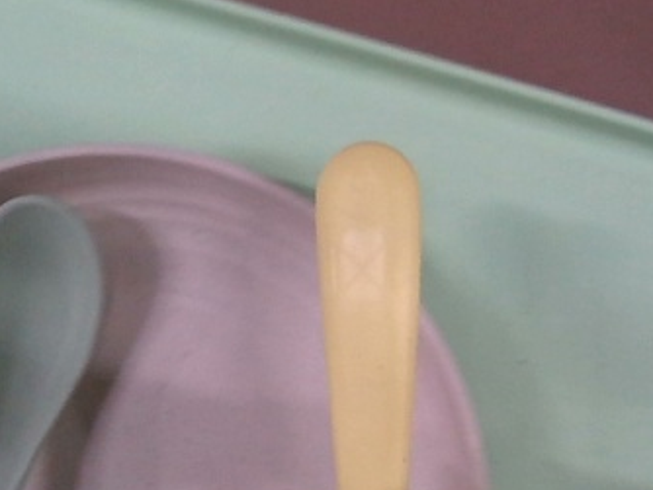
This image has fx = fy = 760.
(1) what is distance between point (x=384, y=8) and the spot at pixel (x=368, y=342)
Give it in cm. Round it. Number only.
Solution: 12
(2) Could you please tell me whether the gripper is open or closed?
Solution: I can't tell, because the gripper isn't visible in this photo.
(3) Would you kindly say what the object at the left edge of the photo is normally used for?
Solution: Scooping up food
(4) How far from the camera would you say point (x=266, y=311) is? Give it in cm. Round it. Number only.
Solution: 22
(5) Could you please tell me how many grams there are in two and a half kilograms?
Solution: There are 2,500 grams in two and a half kilograms.
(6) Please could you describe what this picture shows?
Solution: A yellow handle and part of a grey-green spoon are seen over a round pinkish-purple dish on a light-green tray, with a dark reddish surface beyond it.
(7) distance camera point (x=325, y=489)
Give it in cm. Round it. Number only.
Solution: 22
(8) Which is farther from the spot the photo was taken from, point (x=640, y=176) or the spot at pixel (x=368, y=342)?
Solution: point (x=640, y=176)
